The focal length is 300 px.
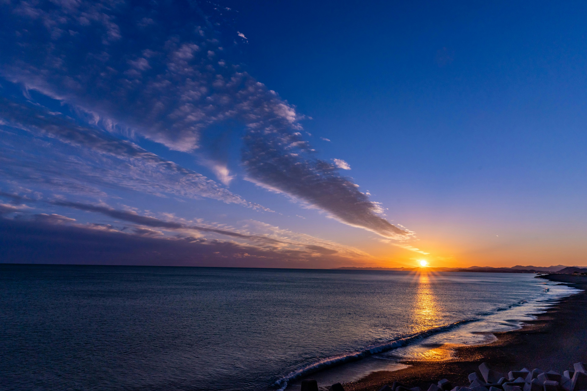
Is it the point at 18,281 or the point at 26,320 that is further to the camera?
the point at 18,281

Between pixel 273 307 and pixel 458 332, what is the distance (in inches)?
796

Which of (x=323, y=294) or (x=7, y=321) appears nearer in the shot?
(x=7, y=321)

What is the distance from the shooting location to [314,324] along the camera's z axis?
82.6 ft

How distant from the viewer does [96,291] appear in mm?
54000

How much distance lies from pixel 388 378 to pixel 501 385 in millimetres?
4520

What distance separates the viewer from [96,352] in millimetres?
17109

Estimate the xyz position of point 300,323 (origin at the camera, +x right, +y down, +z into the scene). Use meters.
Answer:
(0.58, 10.89, 25.53)

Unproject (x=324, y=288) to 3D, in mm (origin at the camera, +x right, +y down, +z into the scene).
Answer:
(7926, 23506, 76125)

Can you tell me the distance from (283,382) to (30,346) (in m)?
16.7

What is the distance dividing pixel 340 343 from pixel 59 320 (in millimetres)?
24736

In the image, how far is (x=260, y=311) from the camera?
32750mm

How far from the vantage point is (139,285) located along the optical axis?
2776 inches

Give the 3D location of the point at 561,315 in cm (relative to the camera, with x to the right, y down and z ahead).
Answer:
(2609, 1172, 2919)

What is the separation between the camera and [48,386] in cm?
1260

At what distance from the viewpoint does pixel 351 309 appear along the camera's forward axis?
35.2 metres

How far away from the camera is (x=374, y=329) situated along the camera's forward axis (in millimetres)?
23562

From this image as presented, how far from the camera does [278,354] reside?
54.5ft

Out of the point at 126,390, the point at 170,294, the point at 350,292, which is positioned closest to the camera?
the point at 126,390

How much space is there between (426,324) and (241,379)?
1936 cm

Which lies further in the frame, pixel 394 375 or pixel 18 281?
pixel 18 281

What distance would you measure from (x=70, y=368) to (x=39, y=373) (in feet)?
3.83

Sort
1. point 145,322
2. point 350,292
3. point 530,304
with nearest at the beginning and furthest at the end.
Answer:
point 145,322 → point 530,304 → point 350,292
